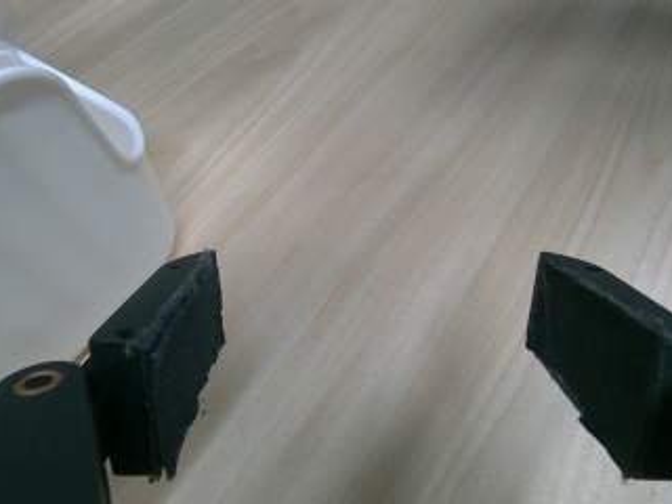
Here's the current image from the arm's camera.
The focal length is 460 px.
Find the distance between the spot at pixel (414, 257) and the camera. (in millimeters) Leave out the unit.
165
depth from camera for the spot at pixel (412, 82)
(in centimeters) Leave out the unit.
21.2
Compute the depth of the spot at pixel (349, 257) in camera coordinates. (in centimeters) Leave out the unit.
16.6
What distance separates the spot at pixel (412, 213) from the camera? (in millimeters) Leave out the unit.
175
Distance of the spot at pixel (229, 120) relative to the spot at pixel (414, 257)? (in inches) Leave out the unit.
4.2
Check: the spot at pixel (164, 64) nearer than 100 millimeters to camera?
No.
